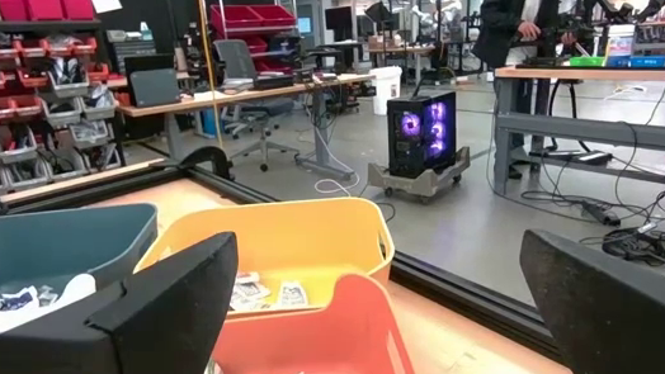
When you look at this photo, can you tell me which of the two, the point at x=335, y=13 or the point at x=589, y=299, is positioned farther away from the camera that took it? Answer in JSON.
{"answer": "point at x=335, y=13"}
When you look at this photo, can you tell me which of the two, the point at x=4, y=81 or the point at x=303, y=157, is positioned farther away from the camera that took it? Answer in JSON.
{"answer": "point at x=303, y=157"}
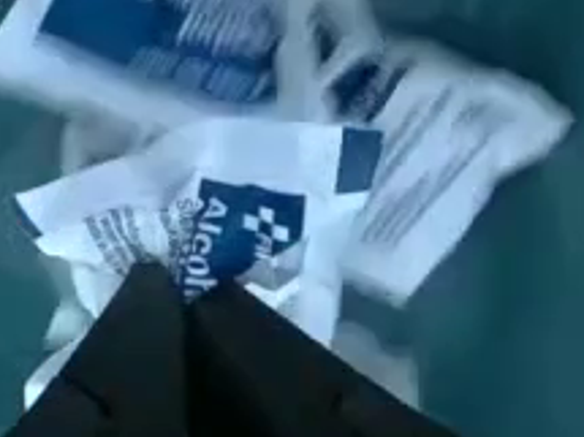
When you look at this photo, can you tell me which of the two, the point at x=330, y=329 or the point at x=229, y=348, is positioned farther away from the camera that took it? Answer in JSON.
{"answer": "point at x=330, y=329"}
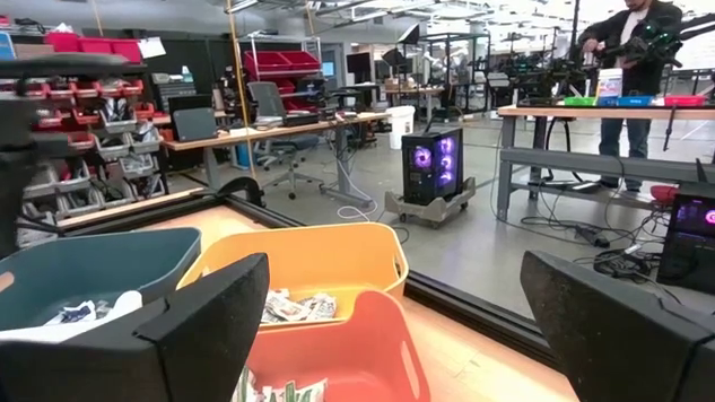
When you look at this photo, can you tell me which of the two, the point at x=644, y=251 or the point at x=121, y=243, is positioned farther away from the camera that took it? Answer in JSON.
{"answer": "point at x=644, y=251"}
